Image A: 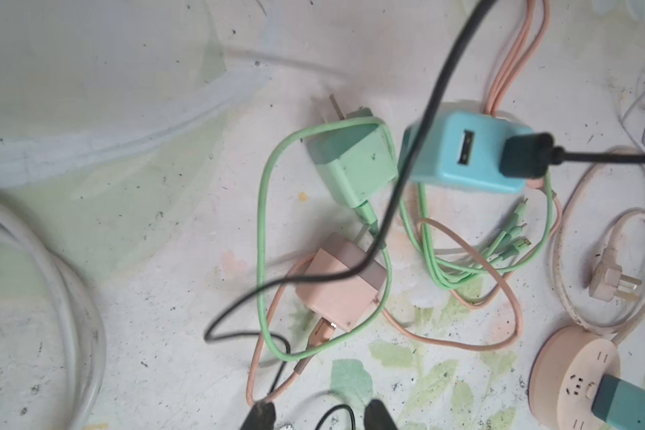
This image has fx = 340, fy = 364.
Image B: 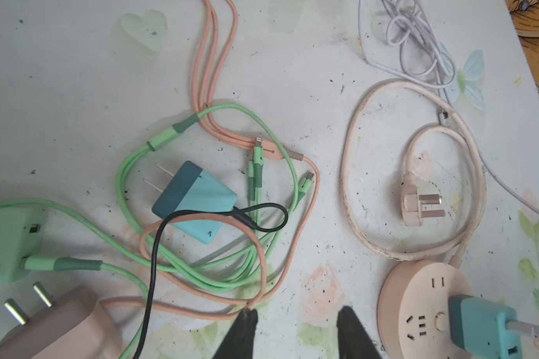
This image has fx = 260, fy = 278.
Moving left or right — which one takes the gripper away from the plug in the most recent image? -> left
